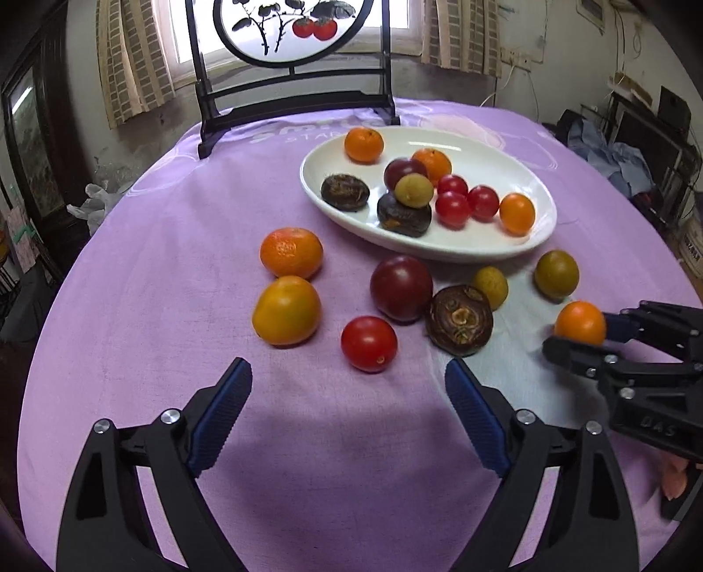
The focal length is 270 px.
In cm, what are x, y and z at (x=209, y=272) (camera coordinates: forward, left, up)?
(19.8, 11.1, 1.4)

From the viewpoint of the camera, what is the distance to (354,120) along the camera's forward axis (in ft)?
1.381

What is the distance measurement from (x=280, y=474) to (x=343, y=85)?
1178 millimetres

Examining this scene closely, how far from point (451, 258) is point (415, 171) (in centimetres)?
9.4

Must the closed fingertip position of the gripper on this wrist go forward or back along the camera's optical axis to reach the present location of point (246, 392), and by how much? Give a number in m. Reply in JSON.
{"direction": "back", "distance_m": 0.025}

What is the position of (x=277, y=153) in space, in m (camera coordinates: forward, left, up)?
(0.331, 0.097, 0.189)

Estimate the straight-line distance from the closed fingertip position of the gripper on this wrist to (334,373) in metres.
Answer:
0.020

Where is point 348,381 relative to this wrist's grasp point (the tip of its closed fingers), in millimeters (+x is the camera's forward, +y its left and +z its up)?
(12, -1, -15)

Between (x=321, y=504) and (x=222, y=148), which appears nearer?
(x=321, y=504)

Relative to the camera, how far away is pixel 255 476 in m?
0.108

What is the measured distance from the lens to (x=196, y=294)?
0.604 feet

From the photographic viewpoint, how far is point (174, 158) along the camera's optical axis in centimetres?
37.6

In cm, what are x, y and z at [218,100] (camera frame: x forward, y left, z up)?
(81.8, 53.3, 78.3)

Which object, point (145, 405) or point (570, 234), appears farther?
point (570, 234)

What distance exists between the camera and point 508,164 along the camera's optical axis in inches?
10.27

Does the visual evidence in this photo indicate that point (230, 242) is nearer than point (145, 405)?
No

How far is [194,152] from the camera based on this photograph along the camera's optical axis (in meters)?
0.395

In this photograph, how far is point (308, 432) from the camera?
12.5 cm

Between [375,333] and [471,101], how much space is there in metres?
1.262

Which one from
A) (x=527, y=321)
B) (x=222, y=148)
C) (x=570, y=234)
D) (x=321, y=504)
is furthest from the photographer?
(x=222, y=148)

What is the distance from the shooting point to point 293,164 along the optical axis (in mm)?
308

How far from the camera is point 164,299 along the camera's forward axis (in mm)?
182

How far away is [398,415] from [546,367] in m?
0.104

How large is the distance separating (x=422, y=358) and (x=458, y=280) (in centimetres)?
6.8

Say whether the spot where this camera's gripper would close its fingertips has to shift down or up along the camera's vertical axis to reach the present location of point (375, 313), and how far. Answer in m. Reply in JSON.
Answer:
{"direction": "up", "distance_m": 0.020}

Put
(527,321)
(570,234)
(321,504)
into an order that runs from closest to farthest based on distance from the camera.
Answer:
(321,504) → (527,321) → (570,234)

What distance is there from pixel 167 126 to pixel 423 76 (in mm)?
1117
